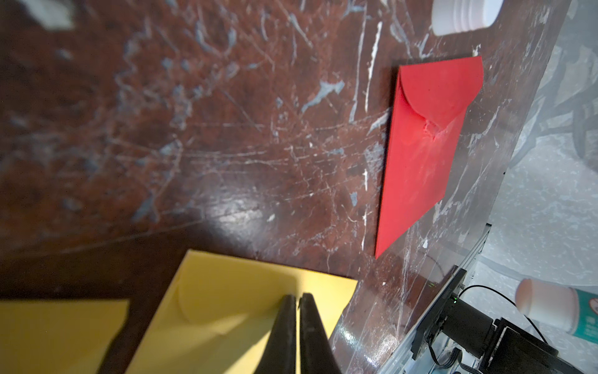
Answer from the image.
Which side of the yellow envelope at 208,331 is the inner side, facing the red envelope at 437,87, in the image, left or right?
right
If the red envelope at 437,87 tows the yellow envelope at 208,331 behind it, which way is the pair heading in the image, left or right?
right
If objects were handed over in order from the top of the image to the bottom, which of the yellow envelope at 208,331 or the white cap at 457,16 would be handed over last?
the yellow envelope
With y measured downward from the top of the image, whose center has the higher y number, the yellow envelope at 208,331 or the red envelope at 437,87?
the yellow envelope
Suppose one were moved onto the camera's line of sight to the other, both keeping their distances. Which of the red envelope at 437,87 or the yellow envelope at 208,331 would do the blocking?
the yellow envelope
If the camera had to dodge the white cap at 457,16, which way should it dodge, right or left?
left
